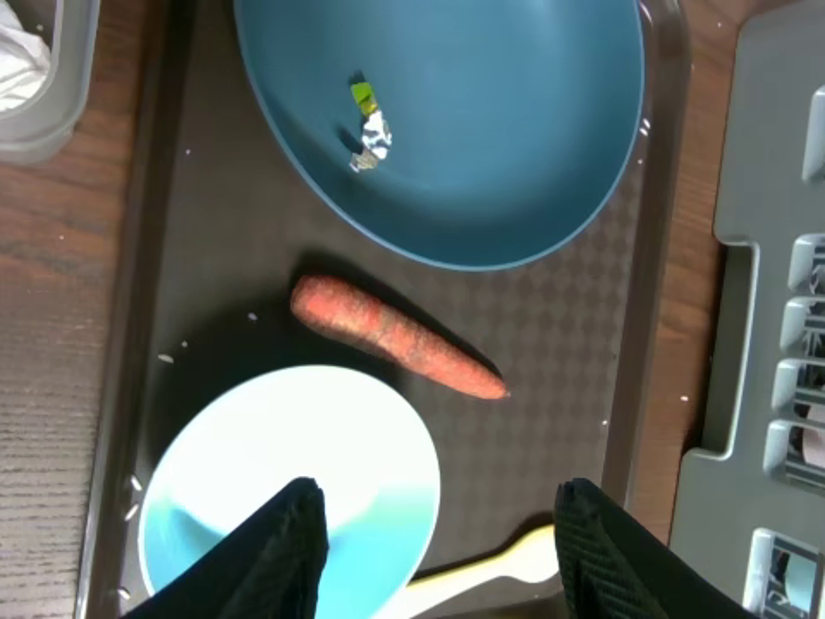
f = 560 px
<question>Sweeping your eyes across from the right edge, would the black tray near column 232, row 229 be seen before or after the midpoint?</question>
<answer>after</answer>
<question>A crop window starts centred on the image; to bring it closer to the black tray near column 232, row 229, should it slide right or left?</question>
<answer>left</answer>
